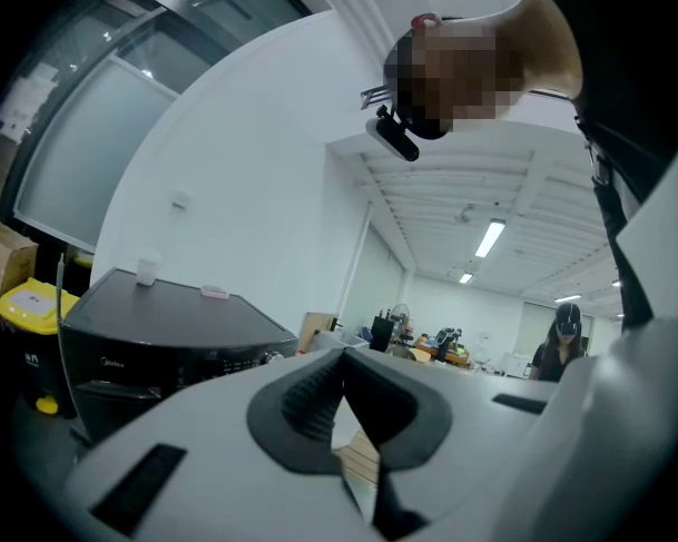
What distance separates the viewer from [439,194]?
1.825 metres

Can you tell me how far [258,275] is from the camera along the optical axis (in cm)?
116.4

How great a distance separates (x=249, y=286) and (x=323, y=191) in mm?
1071

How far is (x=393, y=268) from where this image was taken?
4.198 m

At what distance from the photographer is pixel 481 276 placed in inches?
149.51

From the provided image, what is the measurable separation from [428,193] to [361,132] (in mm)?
1231

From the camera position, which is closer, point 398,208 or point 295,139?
point 295,139

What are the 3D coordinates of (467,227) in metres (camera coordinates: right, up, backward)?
(2.015, 0.679, -2.230)

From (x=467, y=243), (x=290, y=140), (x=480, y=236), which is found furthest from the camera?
(x=467, y=243)

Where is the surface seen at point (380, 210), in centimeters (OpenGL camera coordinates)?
(63.5, 92.9, -247.1)

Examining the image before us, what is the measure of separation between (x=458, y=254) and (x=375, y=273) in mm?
1977

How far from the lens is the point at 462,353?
3.971 meters

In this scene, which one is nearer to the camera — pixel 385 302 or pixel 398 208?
pixel 398 208

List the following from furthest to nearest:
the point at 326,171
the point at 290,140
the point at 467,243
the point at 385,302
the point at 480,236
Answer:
the point at 385,302 > the point at 467,243 > the point at 480,236 > the point at 326,171 > the point at 290,140

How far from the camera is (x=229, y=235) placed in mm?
939

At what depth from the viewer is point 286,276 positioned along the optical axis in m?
1.377

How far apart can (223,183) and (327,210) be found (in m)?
0.990

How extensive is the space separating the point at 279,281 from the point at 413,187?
1923mm

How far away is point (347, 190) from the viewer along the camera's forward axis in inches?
71.46

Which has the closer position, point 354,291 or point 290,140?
point 290,140

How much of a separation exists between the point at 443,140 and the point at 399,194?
40.84 inches

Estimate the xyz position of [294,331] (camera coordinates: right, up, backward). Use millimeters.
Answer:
(-432, -586, -1562)

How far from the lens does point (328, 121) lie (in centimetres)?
132.9
